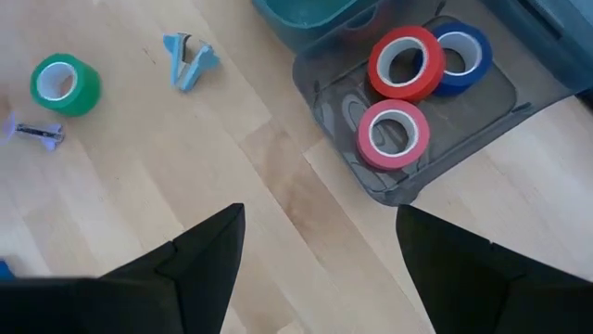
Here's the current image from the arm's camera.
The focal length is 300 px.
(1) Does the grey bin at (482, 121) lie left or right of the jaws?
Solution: Right.
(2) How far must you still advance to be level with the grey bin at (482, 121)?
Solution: 189 mm.
